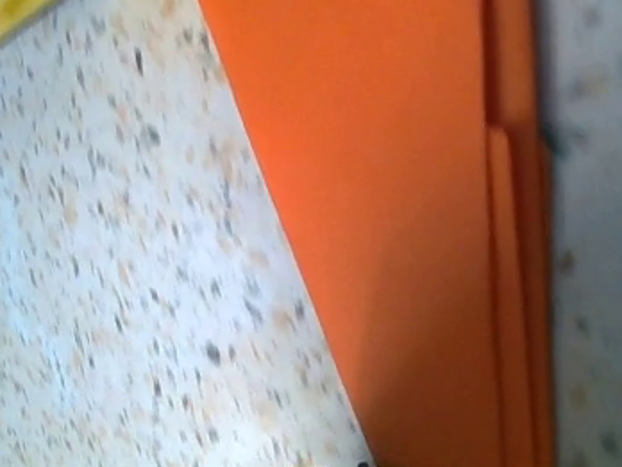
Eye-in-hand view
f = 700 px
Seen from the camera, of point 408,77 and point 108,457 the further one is point 108,457.
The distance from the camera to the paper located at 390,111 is 7.5 centimeters.
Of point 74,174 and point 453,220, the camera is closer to point 453,220.
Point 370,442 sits 9.0 centimeters from the camera.
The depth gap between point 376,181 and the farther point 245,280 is 2.6 centimeters.
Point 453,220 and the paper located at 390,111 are 1.4 centimeters apart.
